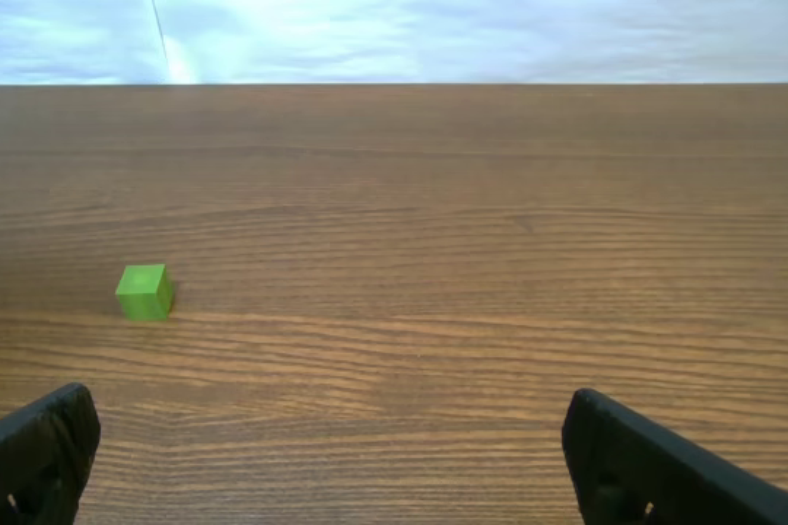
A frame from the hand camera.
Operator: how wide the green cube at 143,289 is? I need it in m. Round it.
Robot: 0.04 m.
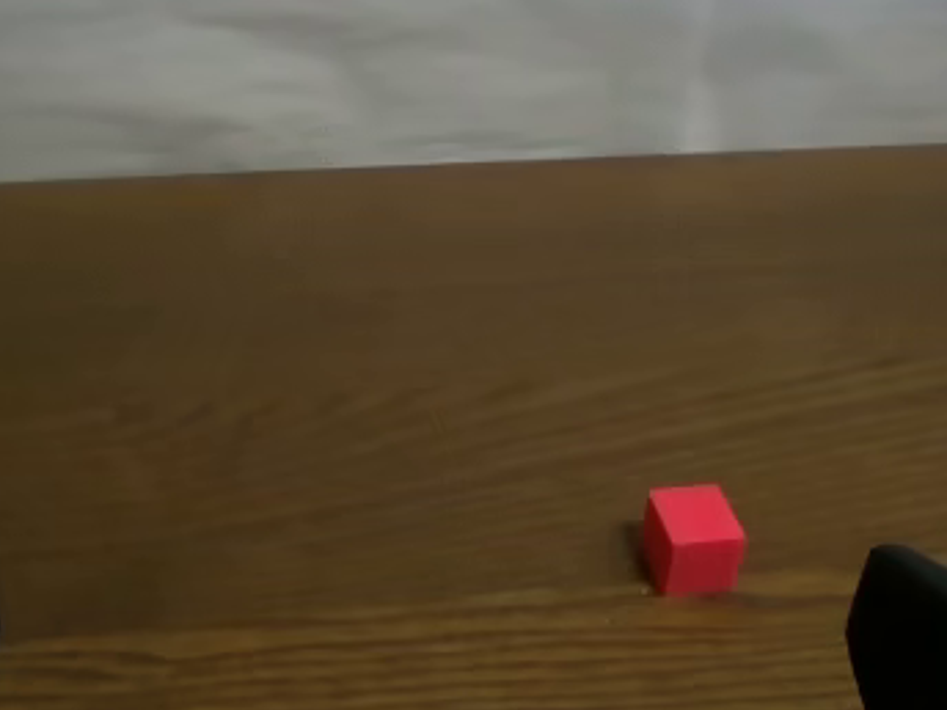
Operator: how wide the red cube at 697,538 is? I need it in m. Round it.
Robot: 0.03 m.
